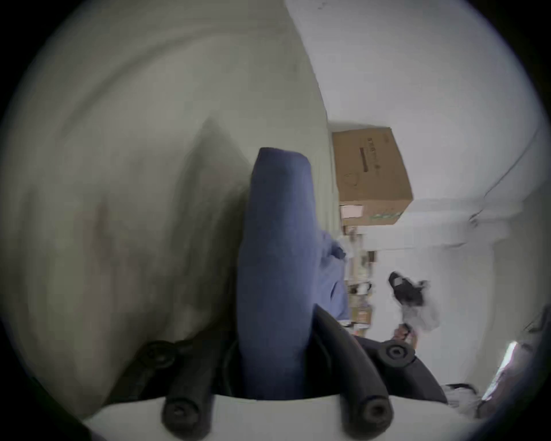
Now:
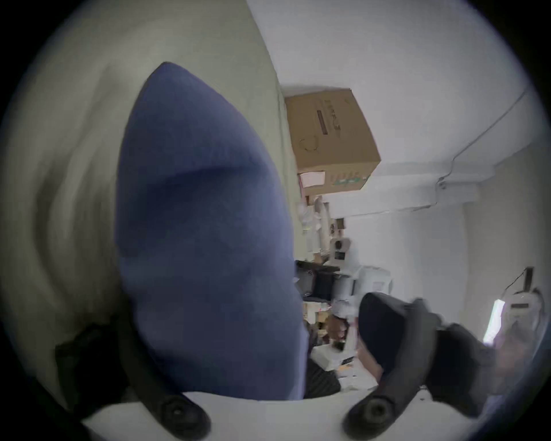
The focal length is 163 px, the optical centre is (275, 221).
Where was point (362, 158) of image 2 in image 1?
[396, 195]
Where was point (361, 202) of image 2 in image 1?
[394, 236]
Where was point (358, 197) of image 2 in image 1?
[391, 231]
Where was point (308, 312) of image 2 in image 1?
hidden
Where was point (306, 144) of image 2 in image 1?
[349, 179]
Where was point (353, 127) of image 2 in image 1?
[391, 166]
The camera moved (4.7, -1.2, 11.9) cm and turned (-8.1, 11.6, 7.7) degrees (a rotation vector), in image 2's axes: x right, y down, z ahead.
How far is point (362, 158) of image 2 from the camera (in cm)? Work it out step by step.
Match in image 1: (396, 195)
Lens distortion: too large to triangulate
Depth by eye: about 77.1 cm
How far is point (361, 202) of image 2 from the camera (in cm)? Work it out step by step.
Match in image 1: (394, 236)
Lens distortion: too large to triangulate
Depth by eye: about 282.3 cm
